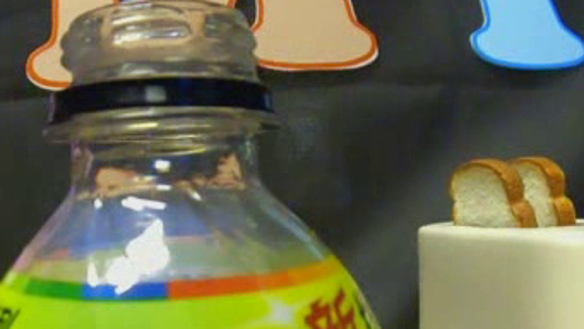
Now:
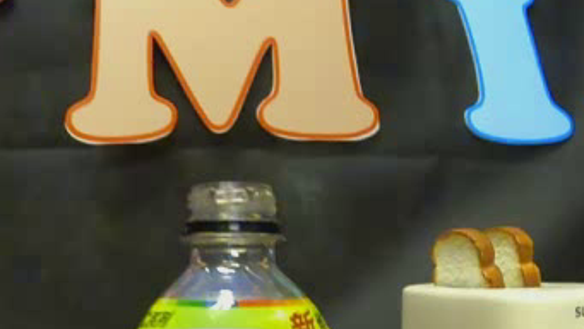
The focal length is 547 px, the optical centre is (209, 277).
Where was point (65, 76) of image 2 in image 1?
[24, 22]
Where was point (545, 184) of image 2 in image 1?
[564, 112]
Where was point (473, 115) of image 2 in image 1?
[479, 40]
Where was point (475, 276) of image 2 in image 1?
[502, 213]
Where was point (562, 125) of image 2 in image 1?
[576, 50]
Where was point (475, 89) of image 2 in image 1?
[478, 13]
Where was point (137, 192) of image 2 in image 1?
hidden
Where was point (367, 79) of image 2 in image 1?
[360, 4]
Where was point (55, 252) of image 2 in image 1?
[30, 215]
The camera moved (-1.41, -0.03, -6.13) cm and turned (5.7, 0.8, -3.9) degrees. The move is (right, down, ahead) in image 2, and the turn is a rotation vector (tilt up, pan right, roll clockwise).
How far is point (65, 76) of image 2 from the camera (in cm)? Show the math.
In image 1: (24, 22)
Lens distortion: too large to triangulate
Depth ~ 58.6 cm
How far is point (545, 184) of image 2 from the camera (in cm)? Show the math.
In image 1: (564, 112)
Lens distortion: too large to triangulate
Depth ~ 65.0 cm
